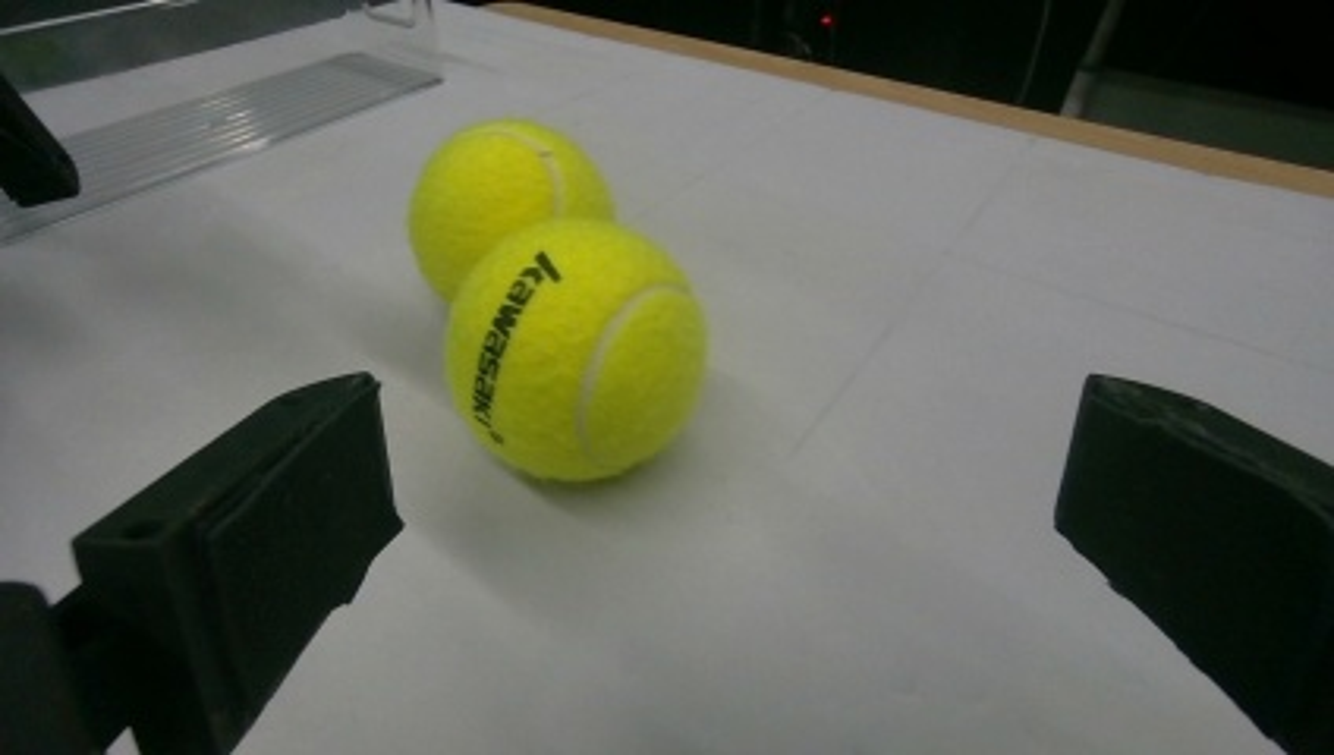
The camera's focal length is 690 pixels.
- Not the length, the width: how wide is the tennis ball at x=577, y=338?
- ~6.1cm.
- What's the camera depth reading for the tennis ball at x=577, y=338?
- ~14.7cm.
